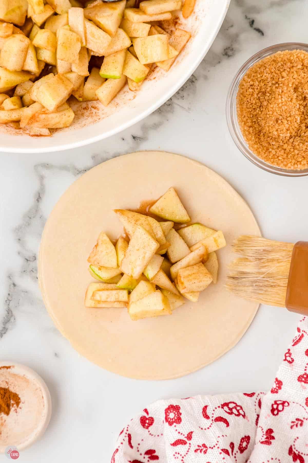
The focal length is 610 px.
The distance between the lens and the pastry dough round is 387 mm.
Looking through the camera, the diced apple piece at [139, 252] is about 357 mm away.
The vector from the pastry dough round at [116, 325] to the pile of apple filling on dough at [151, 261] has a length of 51 mm.
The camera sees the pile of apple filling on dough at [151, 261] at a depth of 367 mm.
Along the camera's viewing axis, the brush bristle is 369 mm out.
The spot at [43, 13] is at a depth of 326 mm.
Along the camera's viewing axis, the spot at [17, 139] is 344 mm out.
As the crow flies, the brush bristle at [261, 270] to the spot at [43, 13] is 190 mm.
